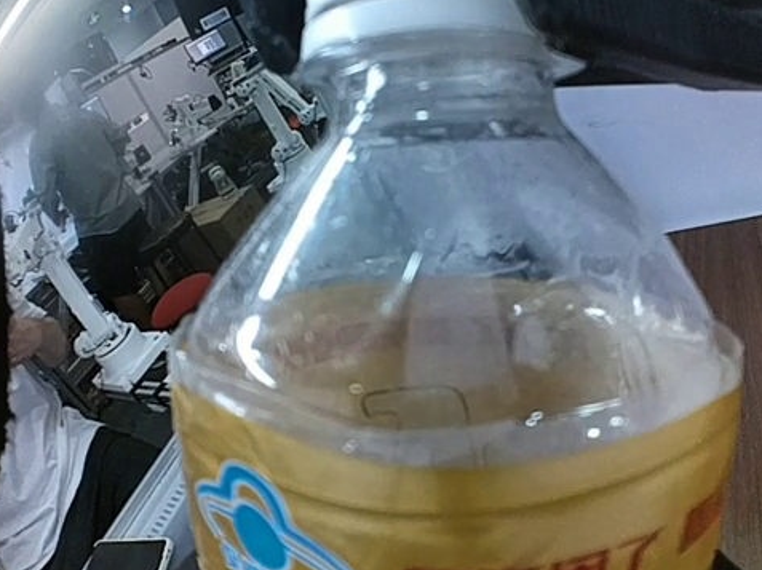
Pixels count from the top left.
[request] Suppose the robot spins its wrist half a turn around the camera's viewing axis. Would the bottle at [457, 380] then appear right or left of the white-and-blue label at [243, 500]?
a) right b) left
[reply] b
[request] If this photo were flipped top-to-bottom, which side of the bottle at [457, 380] would the white-and-blue label at [243, 500] be on: right or left?
a) left b) right
[reply] a
[request] If a horizontal line swept down the image from its top edge, which would it touch first, the bottle at [457, 380] or the white-and-blue label at [243, 500]?
a) the bottle b) the white-and-blue label
[reply] a
